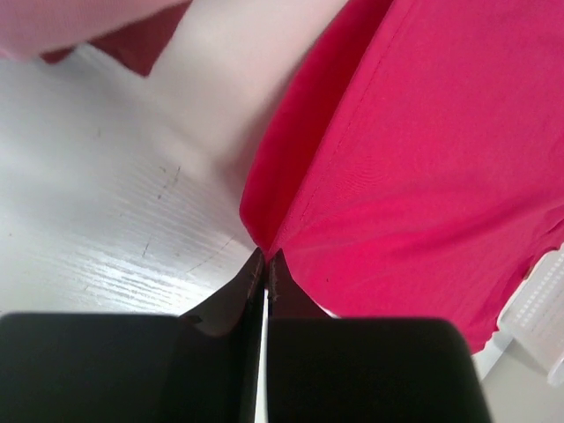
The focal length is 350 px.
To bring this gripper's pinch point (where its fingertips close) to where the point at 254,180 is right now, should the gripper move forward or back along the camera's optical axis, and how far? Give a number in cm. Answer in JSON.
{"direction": "forward", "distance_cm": 2.9}

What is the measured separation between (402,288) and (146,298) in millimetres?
220

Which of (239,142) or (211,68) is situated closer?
(211,68)

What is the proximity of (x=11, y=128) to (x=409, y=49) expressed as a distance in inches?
7.25

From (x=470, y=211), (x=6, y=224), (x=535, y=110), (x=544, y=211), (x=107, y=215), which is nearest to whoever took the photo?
(x=6, y=224)

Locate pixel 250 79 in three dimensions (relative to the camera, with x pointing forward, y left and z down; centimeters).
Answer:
(17.3, 1.6, -6.8)

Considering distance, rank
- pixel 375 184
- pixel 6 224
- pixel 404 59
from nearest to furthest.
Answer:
pixel 6 224 < pixel 404 59 < pixel 375 184

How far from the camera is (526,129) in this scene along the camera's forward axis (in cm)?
26.8

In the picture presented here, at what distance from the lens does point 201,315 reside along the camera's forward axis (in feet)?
0.259

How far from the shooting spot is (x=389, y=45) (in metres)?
0.173

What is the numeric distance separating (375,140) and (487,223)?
0.187 meters

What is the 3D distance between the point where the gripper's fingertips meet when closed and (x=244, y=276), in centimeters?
4.1

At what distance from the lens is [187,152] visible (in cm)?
17.0

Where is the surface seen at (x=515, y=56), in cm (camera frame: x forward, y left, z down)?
(22.2, -15.1, -10.2)

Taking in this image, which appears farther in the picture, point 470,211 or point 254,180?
point 470,211

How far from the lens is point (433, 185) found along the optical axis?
25.0cm

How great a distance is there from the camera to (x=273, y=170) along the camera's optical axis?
0.178m

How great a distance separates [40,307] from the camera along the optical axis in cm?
16.2

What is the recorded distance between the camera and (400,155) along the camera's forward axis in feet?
0.712

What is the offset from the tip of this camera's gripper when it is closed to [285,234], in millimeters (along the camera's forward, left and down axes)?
(44, -8, -5)

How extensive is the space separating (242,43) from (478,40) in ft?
0.459

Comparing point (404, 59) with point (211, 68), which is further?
point (404, 59)

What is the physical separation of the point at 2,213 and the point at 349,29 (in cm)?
17.5

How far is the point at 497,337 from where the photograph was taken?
692mm

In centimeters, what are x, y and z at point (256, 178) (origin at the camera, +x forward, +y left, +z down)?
(17.8, 1.3, -1.9)

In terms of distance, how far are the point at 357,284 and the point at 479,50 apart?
0.177 m

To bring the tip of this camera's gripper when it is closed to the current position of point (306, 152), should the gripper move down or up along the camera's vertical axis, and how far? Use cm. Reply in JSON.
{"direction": "up", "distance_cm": 5.0}
